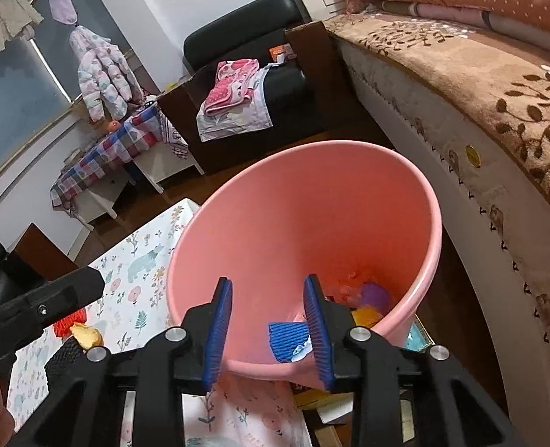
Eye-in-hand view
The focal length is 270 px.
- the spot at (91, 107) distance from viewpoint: 52 in
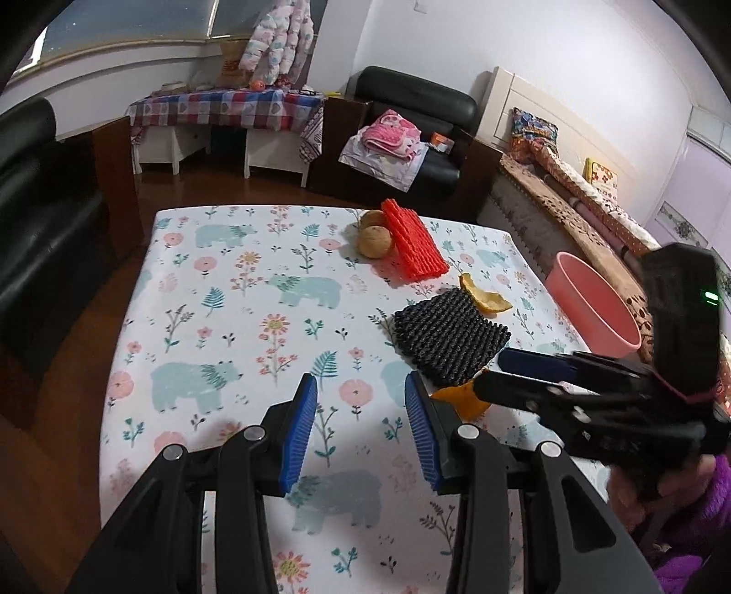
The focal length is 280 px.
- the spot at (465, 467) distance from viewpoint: 3 in
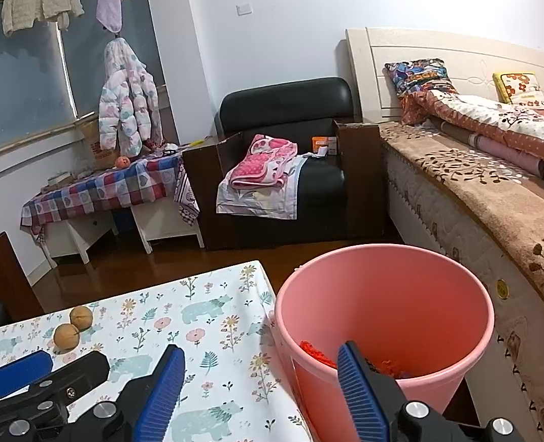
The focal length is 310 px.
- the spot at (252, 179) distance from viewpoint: 54 in
